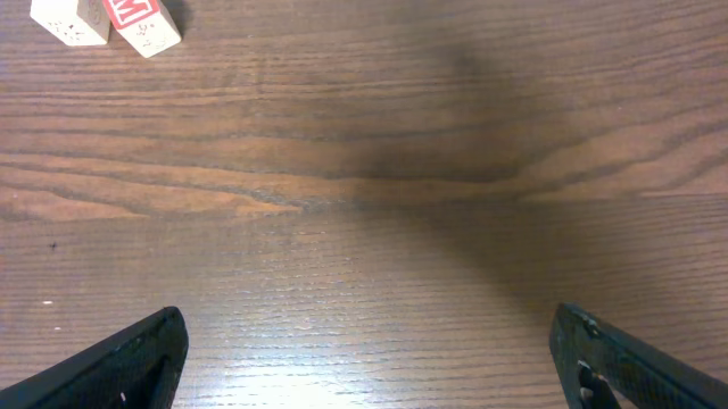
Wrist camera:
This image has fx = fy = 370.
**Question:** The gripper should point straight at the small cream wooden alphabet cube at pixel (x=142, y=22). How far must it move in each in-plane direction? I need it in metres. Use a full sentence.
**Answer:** The in-plane displacement between the gripper axis and the small cream wooden alphabet cube at pixel (x=142, y=22) amounts to 0.142 meters to the left and 0.080 meters up.

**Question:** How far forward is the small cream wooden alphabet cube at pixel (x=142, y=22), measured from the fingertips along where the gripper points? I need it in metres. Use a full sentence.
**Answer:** Projected onto the approach axis, the distance from the fingertips to the small cream wooden alphabet cube at pixel (x=142, y=22) comes to 0.191 meters.

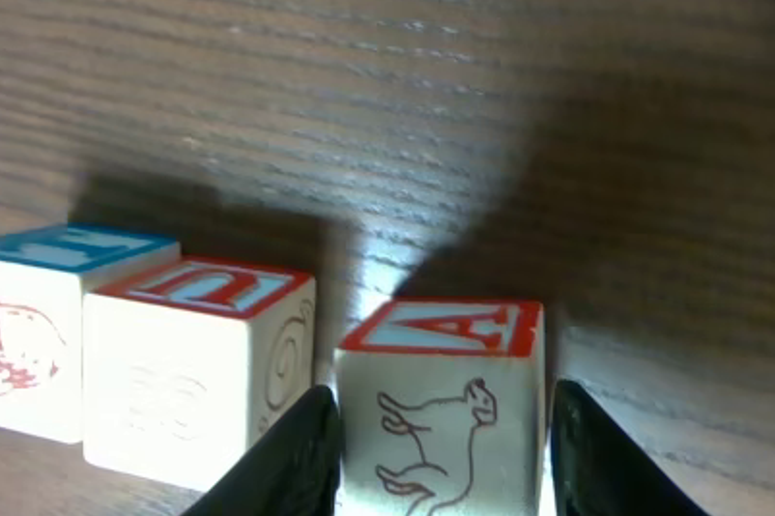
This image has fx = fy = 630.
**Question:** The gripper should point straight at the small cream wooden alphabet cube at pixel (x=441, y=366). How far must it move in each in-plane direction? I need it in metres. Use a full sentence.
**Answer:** The in-plane displacement between the gripper axis and the small cream wooden alphabet cube at pixel (x=441, y=366) amounts to 0.001 meters to the right and 0.016 meters up.

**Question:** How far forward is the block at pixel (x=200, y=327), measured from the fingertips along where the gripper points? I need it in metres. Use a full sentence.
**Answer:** Projected onto the approach axis, the distance from the fingertips to the block at pixel (x=200, y=327) comes to 0.010 meters.

